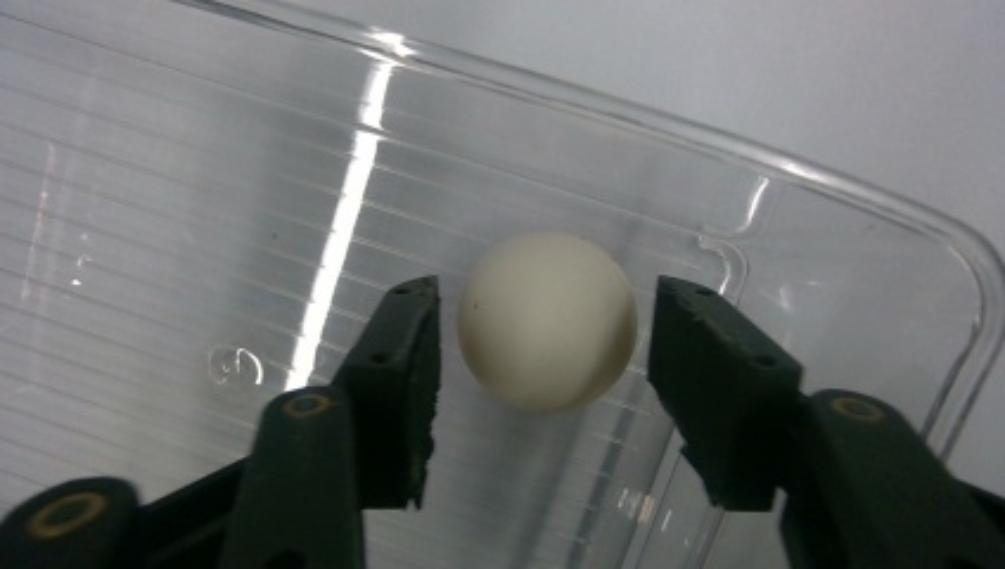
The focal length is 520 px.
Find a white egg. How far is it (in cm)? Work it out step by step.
Position in the image: (546, 316)
Edge pixels: (458, 321), (636, 321)
Span in the image = 636 - 458 = 178 px
Actual span: about 3.4 cm
Distance from the camera = focal length * actual span / span in the image = 520 * 3.4 / 178 = 9.9 cm
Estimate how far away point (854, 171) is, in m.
0.128
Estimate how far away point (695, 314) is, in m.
0.084
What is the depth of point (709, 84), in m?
0.128
